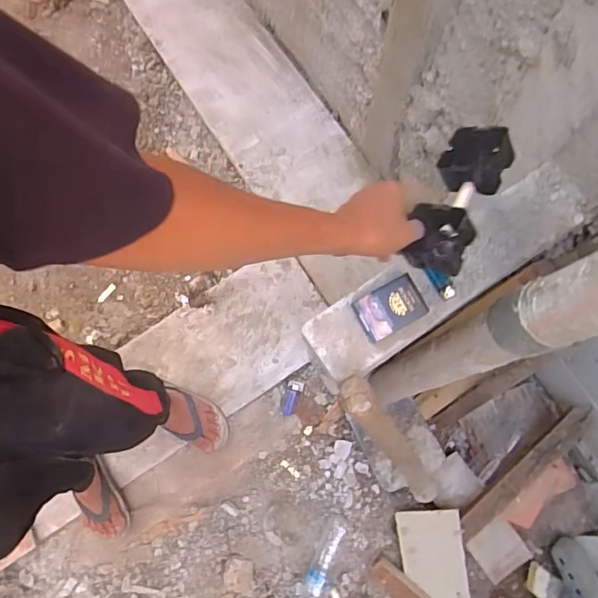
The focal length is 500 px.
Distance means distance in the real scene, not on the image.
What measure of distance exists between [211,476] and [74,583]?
39.5 centimetres

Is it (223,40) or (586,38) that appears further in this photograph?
(223,40)

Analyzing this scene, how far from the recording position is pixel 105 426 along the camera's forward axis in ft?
2.370

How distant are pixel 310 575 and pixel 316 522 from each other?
0.380 ft

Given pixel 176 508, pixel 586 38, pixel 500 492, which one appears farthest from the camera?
pixel 176 508

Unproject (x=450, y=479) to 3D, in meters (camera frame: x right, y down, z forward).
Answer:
(0.361, 0.432, 1.183)

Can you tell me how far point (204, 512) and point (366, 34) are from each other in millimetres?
1124

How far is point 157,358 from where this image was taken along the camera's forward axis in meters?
1.257

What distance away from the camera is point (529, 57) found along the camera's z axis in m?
0.629

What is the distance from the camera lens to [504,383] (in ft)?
3.098

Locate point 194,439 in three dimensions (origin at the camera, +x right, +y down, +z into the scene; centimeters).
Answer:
(-25.0, 33.8, 119.1)

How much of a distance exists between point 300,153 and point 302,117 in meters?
0.109

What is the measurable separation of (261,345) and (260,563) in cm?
52.4

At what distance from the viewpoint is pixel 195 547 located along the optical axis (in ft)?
3.941

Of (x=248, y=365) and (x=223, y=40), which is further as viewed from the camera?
(x=223, y=40)

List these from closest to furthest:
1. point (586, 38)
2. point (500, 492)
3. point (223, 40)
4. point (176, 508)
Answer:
1. point (586, 38)
2. point (500, 492)
3. point (176, 508)
4. point (223, 40)

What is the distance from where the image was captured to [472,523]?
3.681 ft

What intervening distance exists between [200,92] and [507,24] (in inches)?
37.71

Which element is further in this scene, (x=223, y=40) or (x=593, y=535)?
(x=223, y=40)

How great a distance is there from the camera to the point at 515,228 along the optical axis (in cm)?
68.1

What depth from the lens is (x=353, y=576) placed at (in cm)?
117.2

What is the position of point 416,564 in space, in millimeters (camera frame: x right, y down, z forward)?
(270, 610, 1140)

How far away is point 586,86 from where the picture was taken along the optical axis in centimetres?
57.2
